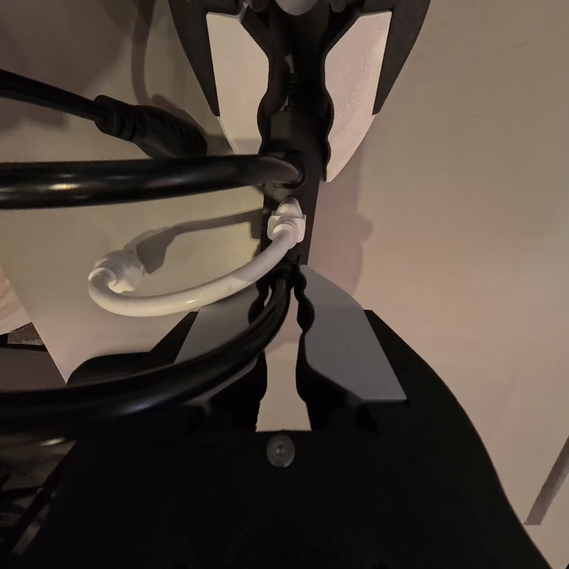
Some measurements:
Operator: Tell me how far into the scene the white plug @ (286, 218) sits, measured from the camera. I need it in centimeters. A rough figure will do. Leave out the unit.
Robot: 14
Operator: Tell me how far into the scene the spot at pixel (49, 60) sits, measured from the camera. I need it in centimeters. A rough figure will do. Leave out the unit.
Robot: 16
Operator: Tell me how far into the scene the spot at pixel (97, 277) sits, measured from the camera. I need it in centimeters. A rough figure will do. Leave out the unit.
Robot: 13
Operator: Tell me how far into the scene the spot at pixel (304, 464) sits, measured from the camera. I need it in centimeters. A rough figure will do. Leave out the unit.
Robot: 5
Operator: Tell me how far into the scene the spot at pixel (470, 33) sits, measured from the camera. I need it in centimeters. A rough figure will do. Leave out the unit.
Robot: 15
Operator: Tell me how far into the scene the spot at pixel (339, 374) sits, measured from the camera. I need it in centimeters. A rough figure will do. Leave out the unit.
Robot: 7
